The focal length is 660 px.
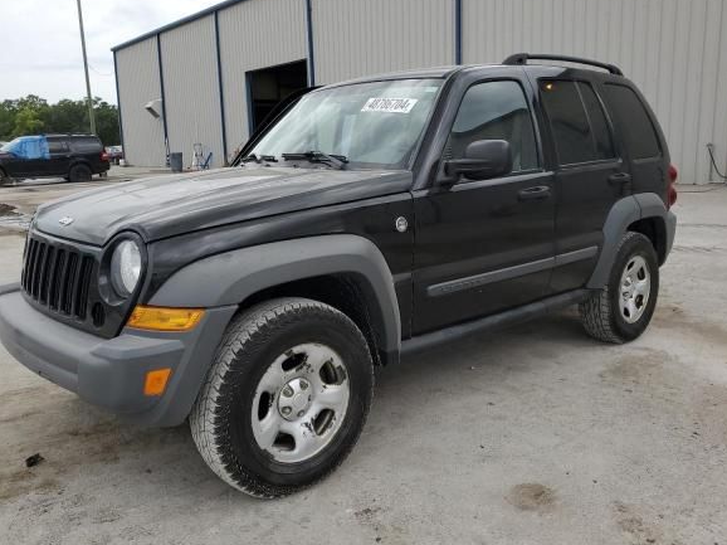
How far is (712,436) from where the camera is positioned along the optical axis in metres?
3.10

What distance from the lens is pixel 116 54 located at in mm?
34137

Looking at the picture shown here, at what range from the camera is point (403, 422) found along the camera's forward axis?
3.34 meters

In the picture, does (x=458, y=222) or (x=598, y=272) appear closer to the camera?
(x=458, y=222)

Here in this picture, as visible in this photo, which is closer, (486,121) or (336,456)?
(336,456)

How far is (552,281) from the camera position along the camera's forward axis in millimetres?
3798

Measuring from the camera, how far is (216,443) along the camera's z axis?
2.44m

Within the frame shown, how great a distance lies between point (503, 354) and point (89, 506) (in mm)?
2604

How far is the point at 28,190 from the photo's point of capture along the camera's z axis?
19819mm

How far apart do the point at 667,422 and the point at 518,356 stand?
1.11 m

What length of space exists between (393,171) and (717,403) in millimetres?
2090

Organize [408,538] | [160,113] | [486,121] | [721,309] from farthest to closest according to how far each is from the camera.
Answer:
1. [160,113]
2. [721,309]
3. [486,121]
4. [408,538]

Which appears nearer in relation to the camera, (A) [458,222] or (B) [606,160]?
(A) [458,222]

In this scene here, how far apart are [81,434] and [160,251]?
1438mm

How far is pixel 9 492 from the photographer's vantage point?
2.78 m

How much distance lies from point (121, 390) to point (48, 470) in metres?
1.01

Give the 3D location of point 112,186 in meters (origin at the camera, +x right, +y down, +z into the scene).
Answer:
(-1.35, -0.46, 3.54)

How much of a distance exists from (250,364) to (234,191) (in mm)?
770

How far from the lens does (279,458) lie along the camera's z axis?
2.64 metres

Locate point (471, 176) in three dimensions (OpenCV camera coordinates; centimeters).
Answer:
(51, -45, 311)

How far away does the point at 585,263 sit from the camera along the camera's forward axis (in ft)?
13.0

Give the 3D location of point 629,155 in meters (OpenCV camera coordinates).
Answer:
(1.70, -0.75, 4.24)

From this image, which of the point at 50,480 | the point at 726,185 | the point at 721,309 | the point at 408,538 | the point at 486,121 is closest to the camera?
the point at 408,538
